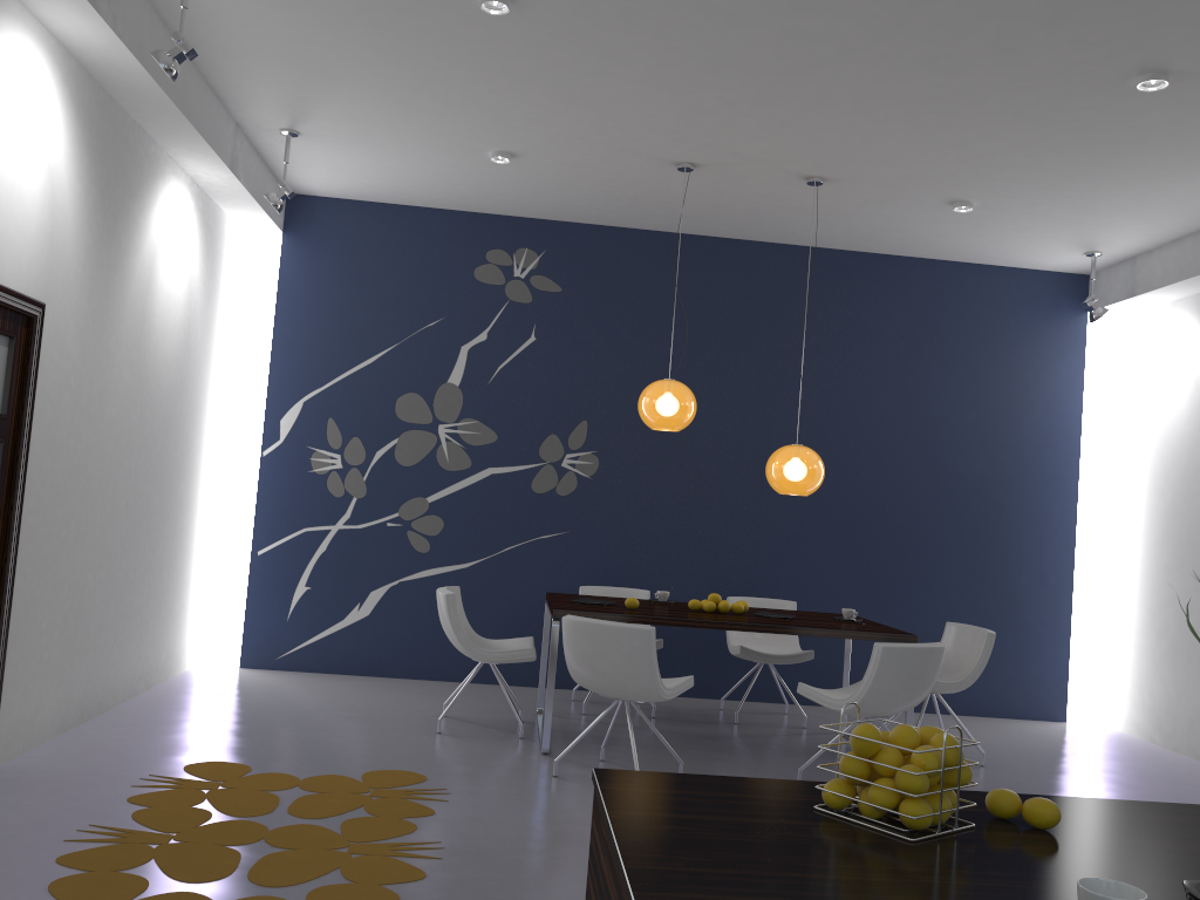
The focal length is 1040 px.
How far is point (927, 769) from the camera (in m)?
1.720
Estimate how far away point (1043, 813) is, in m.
1.741
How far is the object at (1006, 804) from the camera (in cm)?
181.2
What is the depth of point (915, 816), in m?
1.649
